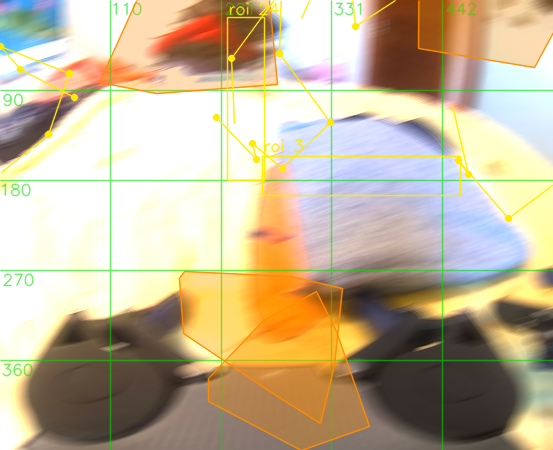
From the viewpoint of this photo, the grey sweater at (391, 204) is 16.1 cm away.
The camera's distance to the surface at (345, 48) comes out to 178.6 cm.
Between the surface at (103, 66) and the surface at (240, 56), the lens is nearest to the surface at (103, 66).
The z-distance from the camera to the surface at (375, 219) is 15.2 cm.
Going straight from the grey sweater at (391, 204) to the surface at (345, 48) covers 232.7 cm.
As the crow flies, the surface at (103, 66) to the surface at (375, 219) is 99.0 cm.
